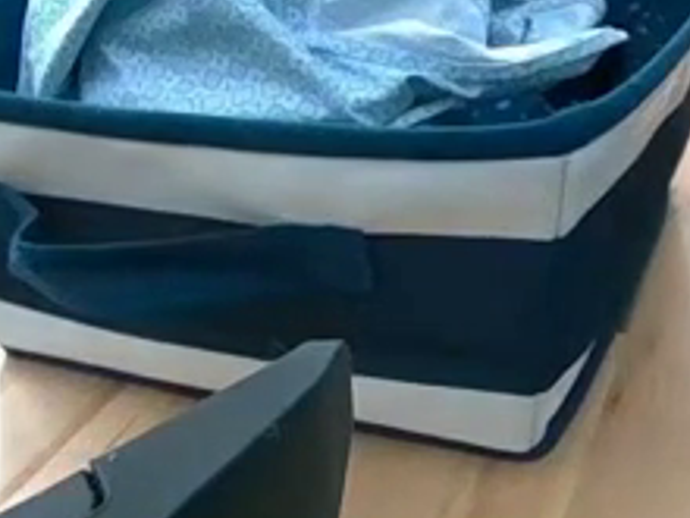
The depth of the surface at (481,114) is 0.36 metres.
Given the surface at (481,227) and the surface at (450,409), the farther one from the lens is the surface at (450,409).
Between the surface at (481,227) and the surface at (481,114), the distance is 0.09 metres.
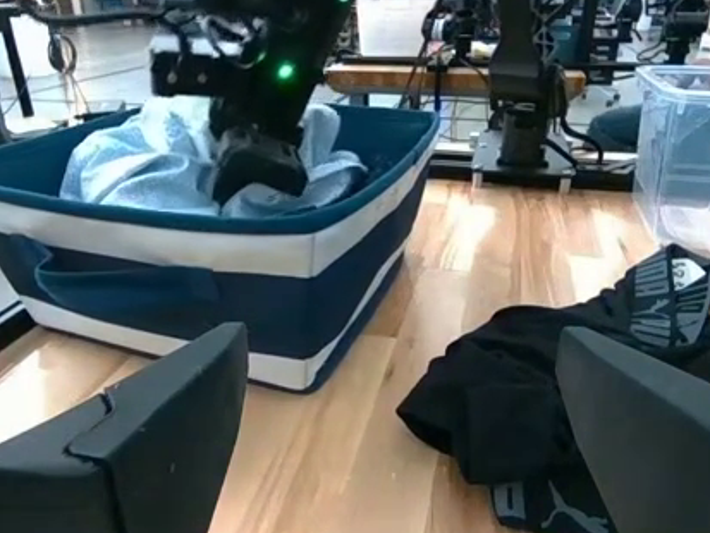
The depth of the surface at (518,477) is 0.28 metres.
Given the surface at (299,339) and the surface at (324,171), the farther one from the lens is the surface at (324,171).
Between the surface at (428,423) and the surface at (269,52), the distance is 0.24 metres.
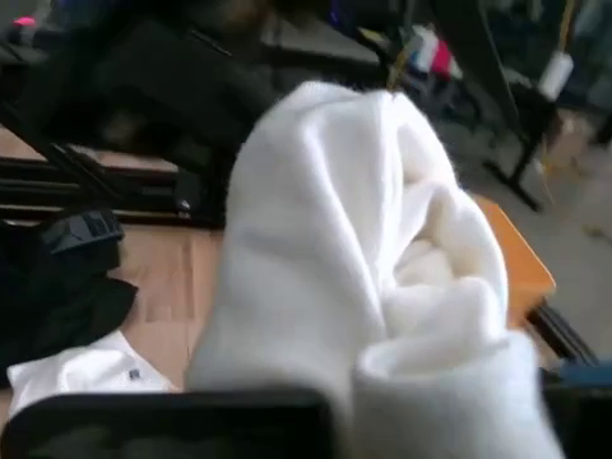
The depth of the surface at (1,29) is 0.74 metres.
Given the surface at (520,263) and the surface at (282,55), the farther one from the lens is the surface at (282,55).
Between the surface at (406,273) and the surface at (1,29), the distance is 0.91 metres.
